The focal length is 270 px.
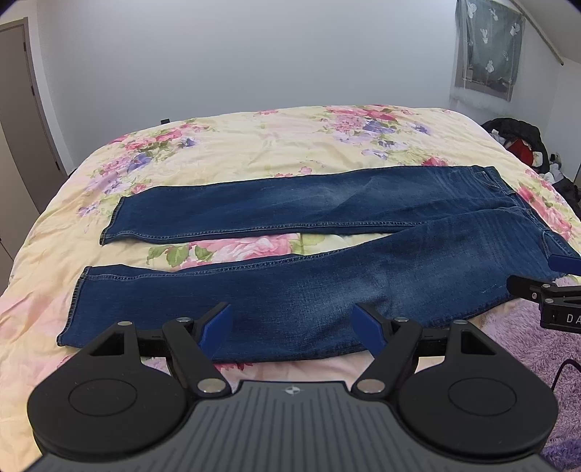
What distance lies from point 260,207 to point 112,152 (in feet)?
2.46

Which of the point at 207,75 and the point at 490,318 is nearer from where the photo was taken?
the point at 490,318

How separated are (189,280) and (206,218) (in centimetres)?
16.7

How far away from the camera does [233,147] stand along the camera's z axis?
0.77m

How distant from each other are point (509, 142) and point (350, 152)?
2196 millimetres

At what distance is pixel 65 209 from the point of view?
21.92 inches

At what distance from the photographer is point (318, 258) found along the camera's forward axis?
0.41 metres

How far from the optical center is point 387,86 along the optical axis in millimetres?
1871

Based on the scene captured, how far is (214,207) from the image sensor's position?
54.6 centimetres

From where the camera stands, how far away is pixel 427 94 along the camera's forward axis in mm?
1905

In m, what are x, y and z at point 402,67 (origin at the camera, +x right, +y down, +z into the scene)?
(0.905, -1.448, 1.754)

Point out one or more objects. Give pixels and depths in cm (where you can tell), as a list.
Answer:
- floral bedspread (276, 145): 75.7 cm
- fuzzy purple blanket (527, 341)

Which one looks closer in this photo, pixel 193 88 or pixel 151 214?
pixel 151 214

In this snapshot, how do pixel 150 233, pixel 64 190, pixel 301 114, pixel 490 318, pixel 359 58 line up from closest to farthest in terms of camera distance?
pixel 490 318, pixel 150 233, pixel 64 190, pixel 301 114, pixel 359 58

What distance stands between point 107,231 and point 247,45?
1.87m

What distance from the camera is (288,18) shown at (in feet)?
4.91

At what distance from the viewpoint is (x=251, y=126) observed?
35.31 inches

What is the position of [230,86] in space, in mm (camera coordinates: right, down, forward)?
(-493, -1245, 1853)
